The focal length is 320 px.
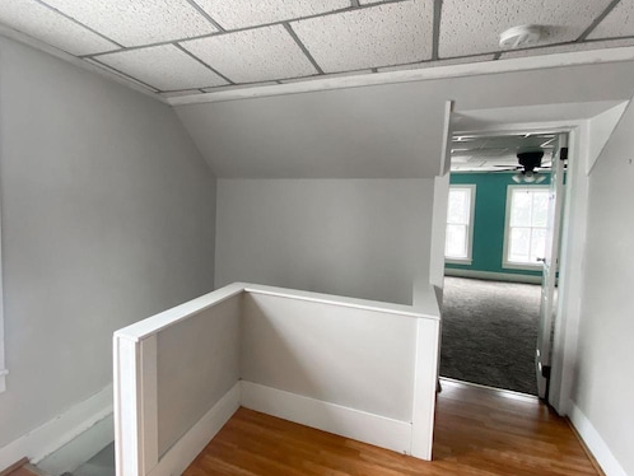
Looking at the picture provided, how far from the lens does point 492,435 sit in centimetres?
228

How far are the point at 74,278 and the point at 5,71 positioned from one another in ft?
3.95

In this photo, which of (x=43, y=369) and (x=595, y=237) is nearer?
(x=43, y=369)

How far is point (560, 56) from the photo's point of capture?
1776 mm

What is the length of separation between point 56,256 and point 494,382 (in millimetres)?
3565

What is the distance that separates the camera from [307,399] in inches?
85.6

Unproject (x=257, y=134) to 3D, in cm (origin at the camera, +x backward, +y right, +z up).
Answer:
(-271, -52, 89)

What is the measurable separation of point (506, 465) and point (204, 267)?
2.81 metres

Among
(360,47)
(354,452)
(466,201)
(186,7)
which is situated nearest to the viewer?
(186,7)

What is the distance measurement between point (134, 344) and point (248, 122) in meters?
1.89

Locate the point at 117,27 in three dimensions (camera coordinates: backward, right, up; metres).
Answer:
(-1.39, -0.94, 0.99)

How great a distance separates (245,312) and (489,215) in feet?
21.6

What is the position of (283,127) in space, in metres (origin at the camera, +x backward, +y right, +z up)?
(-2.59, -0.29, 0.90)

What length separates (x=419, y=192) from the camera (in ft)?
9.75

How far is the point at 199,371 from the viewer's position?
1.85 m

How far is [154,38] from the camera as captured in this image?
1.50 m

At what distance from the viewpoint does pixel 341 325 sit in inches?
81.3

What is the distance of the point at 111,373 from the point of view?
2.28 m

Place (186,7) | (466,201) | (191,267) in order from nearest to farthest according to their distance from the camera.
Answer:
(186,7) → (191,267) → (466,201)

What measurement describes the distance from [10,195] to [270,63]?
1590mm

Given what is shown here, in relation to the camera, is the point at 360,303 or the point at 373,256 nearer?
the point at 360,303

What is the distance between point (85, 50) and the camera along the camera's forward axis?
163cm

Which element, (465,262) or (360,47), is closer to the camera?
(360,47)
